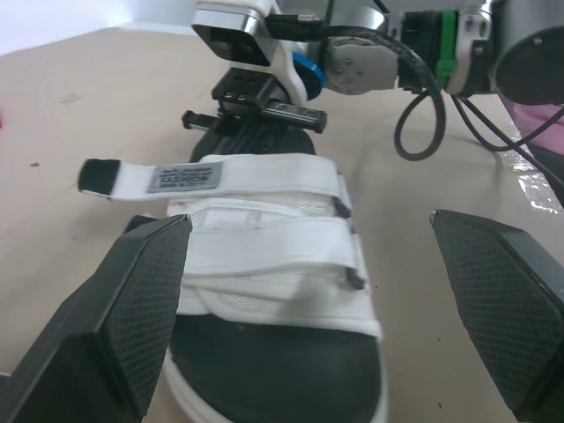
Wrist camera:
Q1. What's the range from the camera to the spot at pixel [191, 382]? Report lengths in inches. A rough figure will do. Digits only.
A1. 5

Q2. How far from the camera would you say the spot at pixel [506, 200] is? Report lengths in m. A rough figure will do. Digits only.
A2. 0.30

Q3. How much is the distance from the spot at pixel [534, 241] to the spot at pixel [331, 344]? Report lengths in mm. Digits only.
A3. 98

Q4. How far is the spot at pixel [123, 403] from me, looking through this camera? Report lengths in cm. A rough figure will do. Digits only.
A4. 6

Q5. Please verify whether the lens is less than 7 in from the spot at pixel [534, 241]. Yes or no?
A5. yes

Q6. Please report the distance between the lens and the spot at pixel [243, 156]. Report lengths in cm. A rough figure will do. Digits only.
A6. 20

